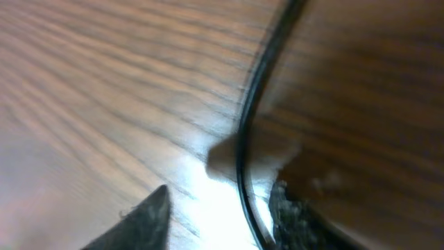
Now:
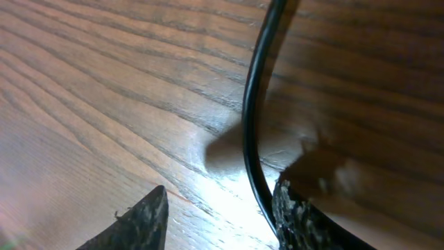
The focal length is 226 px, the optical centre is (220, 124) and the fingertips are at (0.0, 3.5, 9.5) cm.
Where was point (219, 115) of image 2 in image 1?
[208, 143]
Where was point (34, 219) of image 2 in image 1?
[23, 233]
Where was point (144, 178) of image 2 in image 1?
[136, 197]
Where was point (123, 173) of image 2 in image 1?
[116, 192]
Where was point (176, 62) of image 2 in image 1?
[171, 94]
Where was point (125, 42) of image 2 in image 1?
[125, 71]
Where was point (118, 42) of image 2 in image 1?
[118, 71]
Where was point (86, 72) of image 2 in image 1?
[87, 95]
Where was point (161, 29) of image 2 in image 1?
[158, 64]
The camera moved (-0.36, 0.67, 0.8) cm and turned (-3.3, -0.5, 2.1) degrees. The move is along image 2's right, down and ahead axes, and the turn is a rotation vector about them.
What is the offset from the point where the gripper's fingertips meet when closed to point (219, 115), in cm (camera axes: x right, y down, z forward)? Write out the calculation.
In image 1: (208, 143)
Lens distortion: small
Corrected for the turn = (208, 143) rotated by (3.3, 0.5, -2.1) degrees = (210, 130)
Disparity in y = 130 - 115 = 15 px
Pixels from centre = 130 - 124 = 6 px
Depth = (focal length * move down - pixels from centre * move ahead) / disparity = (226 * 0.67 - 6 * 0.8) / 15 = (151.42 - 4.8) / 15 = 146.62 / 15 = 9.8 cm
Right of the camera = (x - centre x) * depth / focal length = (219 - 220) * 9.8 / 226 = 0.0 cm
Down from the camera = (y - centre y) * depth / focal length = (115 - 124) * 9.8 / 226 = -0.4 cm
Offset = (right, down, depth) - fingertips = (0.0, -0.4, 9.8) - (0.0, 3.5, 9.5) = (0.0, -3.9, 0.3) cm
Is that point where the fingertips would close? no
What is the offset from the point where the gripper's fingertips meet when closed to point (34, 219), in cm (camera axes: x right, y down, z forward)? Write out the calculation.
In image 1: (23, 233)
Lens distortion: small
Corrected for the turn = (23, 233) rotated by (3.3, 0.5, -2.1) degrees = (35, 223)
Disparity in y = 223 - 219 = 4 px, too small to triangulate
Depth by eye ~ 24.2 cm
Right of the camera ~ -20.2 cm
Down from the camera ~ 10.4 cm
Offset = (right, down, depth) - fingertips = (-20.2, 10.4, 24.2) - (0.0, 3.5, 9.5) = (-20.2, 6.9, 14.7) cm
Is that point where the fingertips would close? no
